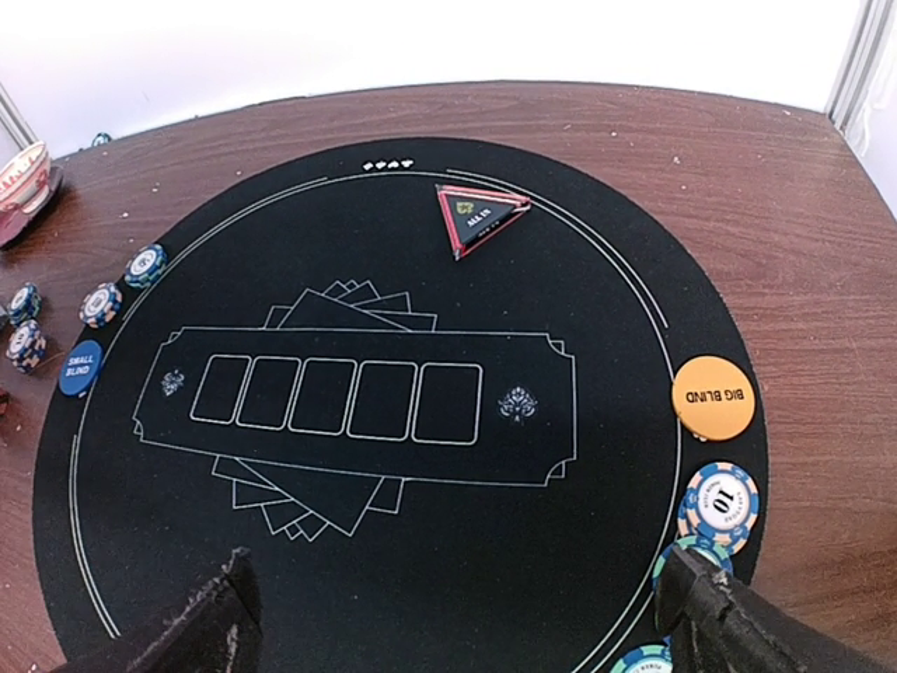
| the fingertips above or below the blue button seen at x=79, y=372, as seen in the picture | below |
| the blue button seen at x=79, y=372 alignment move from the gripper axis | 0.290 metres left / 0.055 metres down |
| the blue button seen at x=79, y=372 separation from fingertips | 0.349 metres |
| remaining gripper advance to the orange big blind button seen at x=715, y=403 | 0.129 metres |
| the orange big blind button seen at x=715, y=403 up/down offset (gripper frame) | 0.037 metres down |
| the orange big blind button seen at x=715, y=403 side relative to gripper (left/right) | right |
